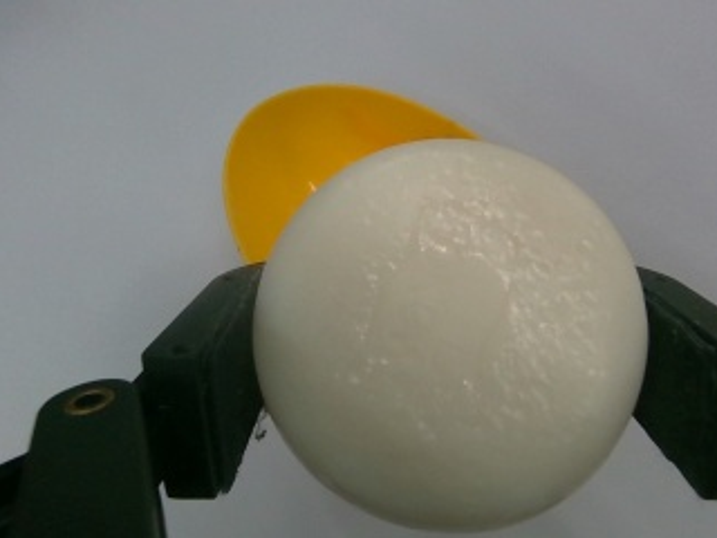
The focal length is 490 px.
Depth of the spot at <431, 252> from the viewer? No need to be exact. ~3 inches
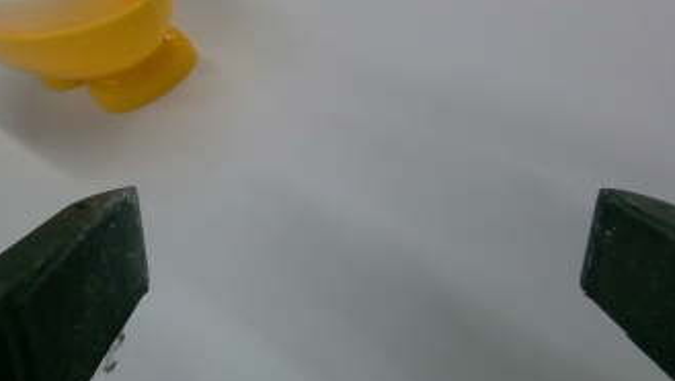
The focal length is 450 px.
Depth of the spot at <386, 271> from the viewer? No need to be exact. ~6 inches
